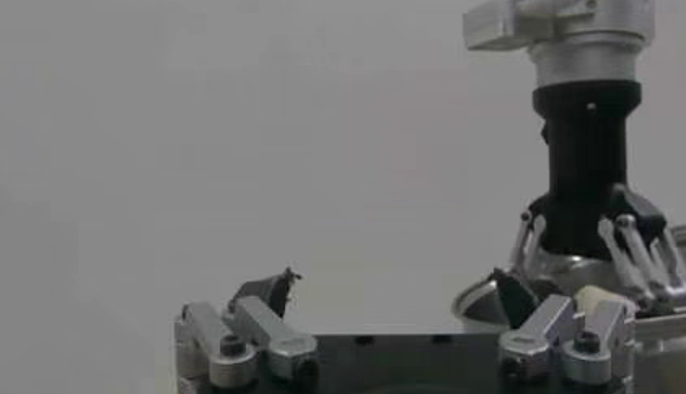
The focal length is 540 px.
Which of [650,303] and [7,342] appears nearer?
[650,303]

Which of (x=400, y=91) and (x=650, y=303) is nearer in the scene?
(x=650, y=303)

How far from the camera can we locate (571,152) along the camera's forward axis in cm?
35.2

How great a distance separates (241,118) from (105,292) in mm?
278

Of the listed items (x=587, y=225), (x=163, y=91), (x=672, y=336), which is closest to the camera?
(x=672, y=336)

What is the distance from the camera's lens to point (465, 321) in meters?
0.417

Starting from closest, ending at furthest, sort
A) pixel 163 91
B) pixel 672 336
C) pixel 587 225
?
pixel 672 336, pixel 587 225, pixel 163 91

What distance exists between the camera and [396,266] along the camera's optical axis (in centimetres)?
69.2

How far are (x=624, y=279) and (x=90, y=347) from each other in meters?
0.634

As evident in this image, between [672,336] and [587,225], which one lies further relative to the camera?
[587,225]

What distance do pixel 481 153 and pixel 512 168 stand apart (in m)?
0.045

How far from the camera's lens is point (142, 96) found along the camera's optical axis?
2.244 feet

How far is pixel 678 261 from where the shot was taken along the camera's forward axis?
1.045 ft

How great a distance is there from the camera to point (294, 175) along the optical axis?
0.690 meters

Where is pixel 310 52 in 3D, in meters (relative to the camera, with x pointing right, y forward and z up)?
(-0.042, 0.684, 0.186)

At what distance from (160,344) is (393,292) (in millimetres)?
301

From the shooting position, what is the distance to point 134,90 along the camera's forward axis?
684 millimetres

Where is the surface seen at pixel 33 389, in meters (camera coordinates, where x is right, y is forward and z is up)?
(-0.386, 0.701, -0.240)

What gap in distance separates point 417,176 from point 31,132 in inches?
19.37

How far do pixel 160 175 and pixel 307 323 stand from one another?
26.4 cm

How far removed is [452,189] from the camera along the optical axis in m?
0.689

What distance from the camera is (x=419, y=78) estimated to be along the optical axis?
686mm

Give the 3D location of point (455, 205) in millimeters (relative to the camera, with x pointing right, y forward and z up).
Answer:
(146, 690, -11)
